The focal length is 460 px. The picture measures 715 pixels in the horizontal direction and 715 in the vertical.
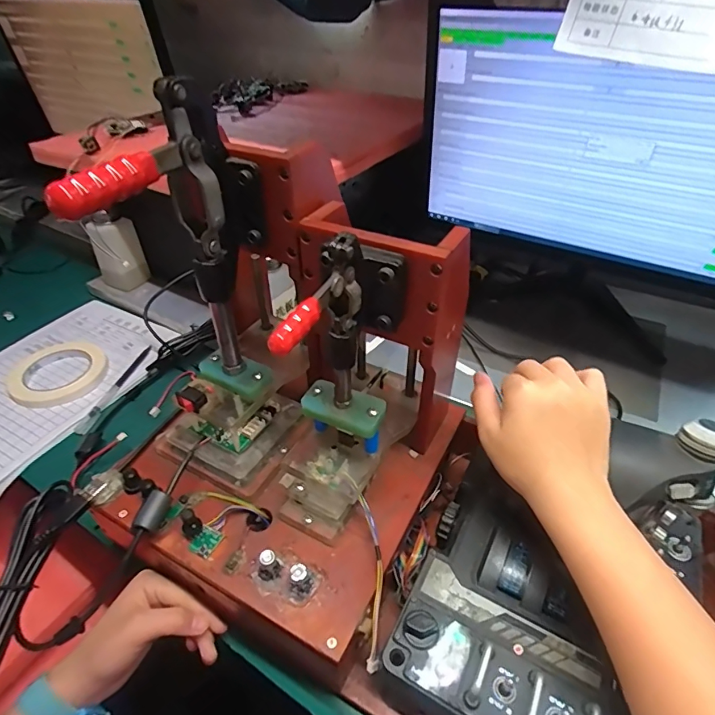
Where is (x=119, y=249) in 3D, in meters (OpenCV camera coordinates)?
(-0.365, -0.165, 0.700)

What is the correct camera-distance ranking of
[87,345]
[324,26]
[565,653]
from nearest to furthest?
[565,653], [87,345], [324,26]

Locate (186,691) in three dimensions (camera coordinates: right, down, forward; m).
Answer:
(-0.225, 0.440, 0.600)

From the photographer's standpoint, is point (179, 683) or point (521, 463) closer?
point (521, 463)

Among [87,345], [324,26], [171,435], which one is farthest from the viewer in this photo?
[324,26]

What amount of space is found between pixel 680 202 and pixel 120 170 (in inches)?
22.91

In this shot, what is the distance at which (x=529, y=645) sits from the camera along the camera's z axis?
0.307 metres

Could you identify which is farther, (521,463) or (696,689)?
(521,463)

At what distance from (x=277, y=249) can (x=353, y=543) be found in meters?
0.230

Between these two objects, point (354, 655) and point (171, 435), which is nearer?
point (354, 655)

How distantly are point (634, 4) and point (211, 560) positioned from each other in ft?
1.543

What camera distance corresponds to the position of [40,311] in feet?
2.310

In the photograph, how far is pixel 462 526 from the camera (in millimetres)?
373

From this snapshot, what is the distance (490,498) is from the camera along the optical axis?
0.386 m

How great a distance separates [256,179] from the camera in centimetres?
30.0

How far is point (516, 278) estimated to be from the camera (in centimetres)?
71.3

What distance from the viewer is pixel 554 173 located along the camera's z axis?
0.580 m

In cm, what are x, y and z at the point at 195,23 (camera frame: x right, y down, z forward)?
(-29.3, -60.2, 82.3)

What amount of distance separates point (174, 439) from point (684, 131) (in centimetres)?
61.0

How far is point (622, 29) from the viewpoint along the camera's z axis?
0.290m

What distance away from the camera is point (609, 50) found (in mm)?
297

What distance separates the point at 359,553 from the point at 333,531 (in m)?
0.025

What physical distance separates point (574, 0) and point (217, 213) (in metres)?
0.270
